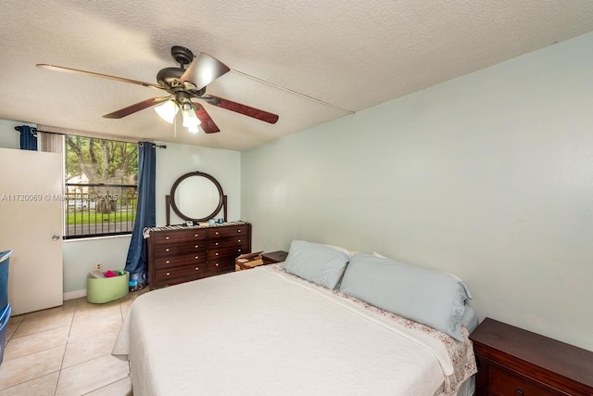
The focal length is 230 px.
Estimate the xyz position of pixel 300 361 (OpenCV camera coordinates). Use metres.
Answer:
(0.02, 0.86, 1.22)

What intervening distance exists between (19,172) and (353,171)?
4.09 meters

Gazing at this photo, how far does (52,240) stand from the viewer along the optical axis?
10.0 ft

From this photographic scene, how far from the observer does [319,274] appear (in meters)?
2.29

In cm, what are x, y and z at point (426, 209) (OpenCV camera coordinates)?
(115, 10, 205)

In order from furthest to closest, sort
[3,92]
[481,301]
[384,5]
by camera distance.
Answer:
[3,92] → [481,301] → [384,5]

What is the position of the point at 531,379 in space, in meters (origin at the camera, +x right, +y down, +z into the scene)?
(1.28, 0.99, 1.26)

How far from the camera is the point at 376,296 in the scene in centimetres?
183

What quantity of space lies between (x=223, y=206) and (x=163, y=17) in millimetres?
3635

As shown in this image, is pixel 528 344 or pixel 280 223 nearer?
pixel 528 344

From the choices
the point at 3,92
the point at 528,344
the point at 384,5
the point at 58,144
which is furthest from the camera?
the point at 58,144

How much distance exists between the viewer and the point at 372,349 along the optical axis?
51.7 inches

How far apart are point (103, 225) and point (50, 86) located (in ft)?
7.81

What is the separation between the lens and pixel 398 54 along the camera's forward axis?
5.12 ft

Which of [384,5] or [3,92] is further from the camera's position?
[3,92]

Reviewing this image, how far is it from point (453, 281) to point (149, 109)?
10.6 ft

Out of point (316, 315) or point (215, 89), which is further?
point (215, 89)

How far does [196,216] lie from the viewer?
14.3ft

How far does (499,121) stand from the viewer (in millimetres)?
1673

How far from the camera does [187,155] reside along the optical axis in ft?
13.9

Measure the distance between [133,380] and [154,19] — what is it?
2.14 metres

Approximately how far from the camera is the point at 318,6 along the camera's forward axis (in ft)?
3.82

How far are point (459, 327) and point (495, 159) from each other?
121 cm
